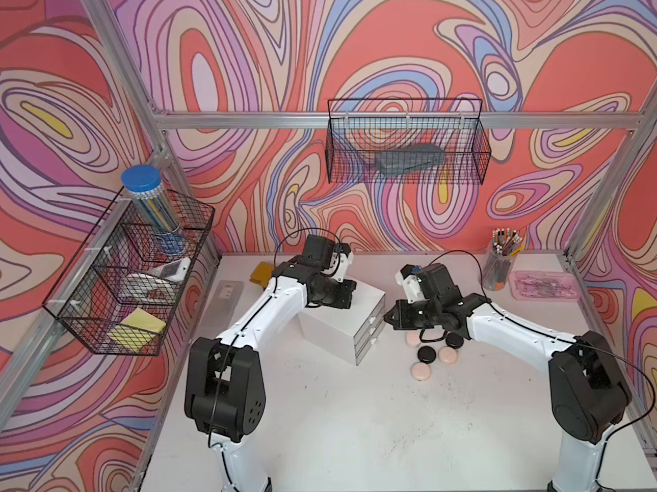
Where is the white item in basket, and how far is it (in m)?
(175, 270), 0.743 m
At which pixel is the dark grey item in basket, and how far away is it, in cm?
(426, 155), 89.5 cm
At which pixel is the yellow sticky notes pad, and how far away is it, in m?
(134, 332), 0.644 m
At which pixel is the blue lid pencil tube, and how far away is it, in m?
(145, 183), 0.710 m
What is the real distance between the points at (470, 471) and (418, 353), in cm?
29.7
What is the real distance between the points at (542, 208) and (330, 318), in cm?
74.1
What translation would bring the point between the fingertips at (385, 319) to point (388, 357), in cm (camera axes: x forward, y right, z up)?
7.1, 1.0, -10.8
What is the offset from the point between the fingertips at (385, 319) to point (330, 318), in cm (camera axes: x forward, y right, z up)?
-1.8, -13.2, 0.3
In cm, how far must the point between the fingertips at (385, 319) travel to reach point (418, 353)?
15.1
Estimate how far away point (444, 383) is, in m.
0.944
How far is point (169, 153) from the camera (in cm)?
95.2
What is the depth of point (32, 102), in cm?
60.5
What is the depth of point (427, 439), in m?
0.858
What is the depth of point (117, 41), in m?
0.766
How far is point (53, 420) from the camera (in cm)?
64.7
